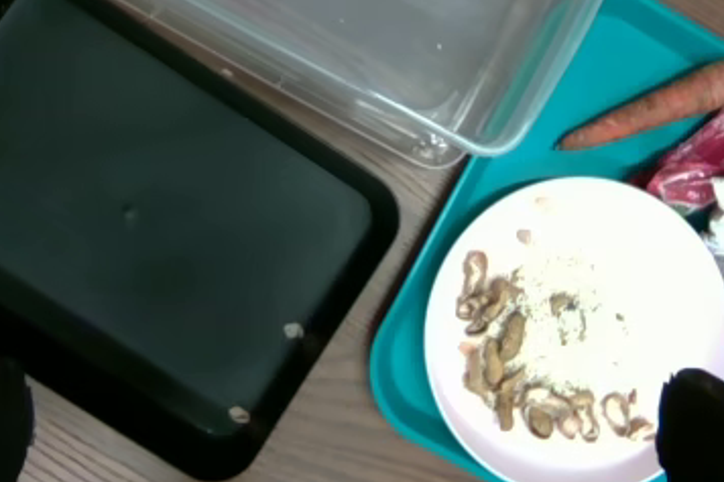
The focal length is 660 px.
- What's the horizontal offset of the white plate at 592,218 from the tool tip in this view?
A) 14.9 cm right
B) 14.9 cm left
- A) 14.9 cm right
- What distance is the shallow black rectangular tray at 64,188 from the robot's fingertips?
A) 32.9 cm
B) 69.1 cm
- A) 32.9 cm
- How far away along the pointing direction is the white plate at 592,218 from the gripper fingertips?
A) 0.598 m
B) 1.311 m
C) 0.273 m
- C) 0.273 m
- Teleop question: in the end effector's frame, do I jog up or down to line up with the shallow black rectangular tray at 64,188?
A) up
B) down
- B) down
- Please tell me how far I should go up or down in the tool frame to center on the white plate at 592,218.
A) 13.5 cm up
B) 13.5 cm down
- B) 13.5 cm down
